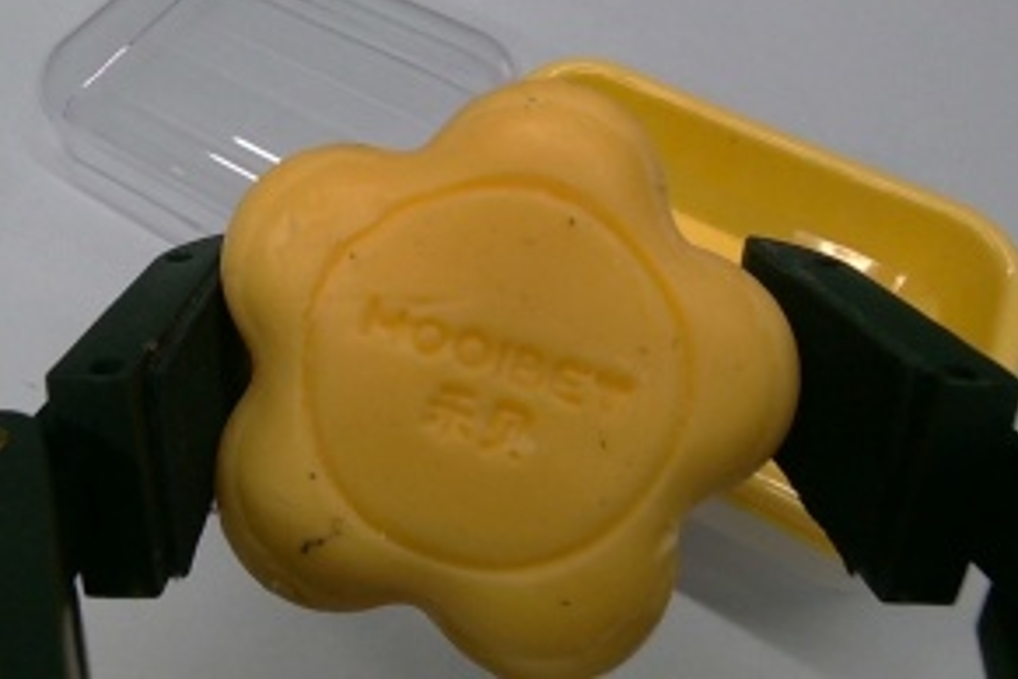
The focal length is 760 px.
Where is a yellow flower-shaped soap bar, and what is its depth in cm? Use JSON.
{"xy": [526, 365], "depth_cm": 6.9}
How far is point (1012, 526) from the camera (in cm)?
6.6
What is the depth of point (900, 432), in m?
0.069
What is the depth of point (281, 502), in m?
0.072
